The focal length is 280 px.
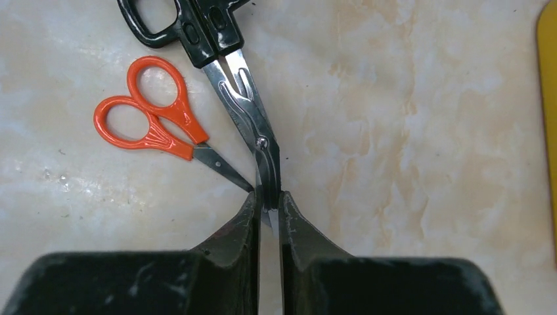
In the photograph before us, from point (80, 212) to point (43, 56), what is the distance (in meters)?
0.072

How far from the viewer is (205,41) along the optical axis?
124 mm

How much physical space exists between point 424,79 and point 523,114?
0.259 ft

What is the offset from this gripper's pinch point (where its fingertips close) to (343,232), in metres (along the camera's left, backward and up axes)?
(-0.042, -0.018, -0.023)

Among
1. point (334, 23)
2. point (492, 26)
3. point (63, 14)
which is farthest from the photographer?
point (492, 26)

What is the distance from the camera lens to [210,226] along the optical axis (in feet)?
0.490

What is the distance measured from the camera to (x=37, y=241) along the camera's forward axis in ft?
0.435

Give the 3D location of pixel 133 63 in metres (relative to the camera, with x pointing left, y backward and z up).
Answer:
(0.066, -0.128, 0.043)

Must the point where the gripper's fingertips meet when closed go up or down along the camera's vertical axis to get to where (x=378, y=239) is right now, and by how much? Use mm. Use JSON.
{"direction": "down", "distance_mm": 28}

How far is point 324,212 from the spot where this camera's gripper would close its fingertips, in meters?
0.034

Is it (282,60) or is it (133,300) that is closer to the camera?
(133,300)

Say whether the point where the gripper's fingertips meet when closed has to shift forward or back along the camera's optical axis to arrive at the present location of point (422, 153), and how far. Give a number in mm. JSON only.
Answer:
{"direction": "forward", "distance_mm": 21}

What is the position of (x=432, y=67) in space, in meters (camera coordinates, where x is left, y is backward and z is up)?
(-0.089, -0.162, 0.053)

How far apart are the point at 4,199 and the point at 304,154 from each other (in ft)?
0.466

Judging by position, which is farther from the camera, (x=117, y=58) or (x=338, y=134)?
(x=338, y=134)

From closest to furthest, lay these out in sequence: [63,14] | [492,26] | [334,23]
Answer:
[63,14] → [334,23] → [492,26]

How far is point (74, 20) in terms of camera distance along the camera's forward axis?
0.122m

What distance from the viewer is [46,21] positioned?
0.120 m

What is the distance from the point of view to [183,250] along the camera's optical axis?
148 mm

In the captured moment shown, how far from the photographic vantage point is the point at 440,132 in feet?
0.558

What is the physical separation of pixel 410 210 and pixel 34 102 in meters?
0.204

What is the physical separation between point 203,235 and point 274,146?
6.1cm

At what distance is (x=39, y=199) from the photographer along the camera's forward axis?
13.0 cm

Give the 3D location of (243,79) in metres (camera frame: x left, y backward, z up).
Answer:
(0.016, -0.132, 0.037)

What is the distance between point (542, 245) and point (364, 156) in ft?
0.532

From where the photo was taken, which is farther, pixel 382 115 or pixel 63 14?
pixel 382 115

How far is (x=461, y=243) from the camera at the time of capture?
0.188 metres
